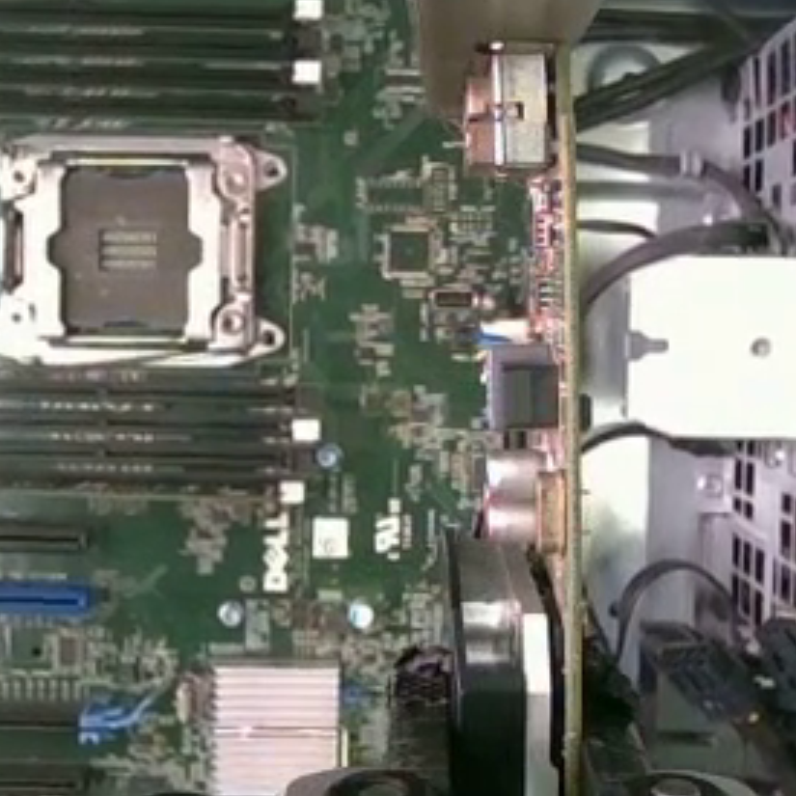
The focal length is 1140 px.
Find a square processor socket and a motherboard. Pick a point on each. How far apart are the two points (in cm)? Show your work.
Square processor socket: at (128, 233), depth ≈ 37.6 cm
Motherboard: at (85, 299), depth ≈ 37.6 cm
Offset in the image plane ≈ 2.6 cm
Depth offset = 37.6 − 37.6 = 0.0 cm
Straight-line distance = √(offset in the image plane² + depth offset²) = √(2.6² + 0.0²) = 2.6 cm
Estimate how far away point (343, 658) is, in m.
0.383
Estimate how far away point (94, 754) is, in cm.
38.1
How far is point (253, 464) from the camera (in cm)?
37.9
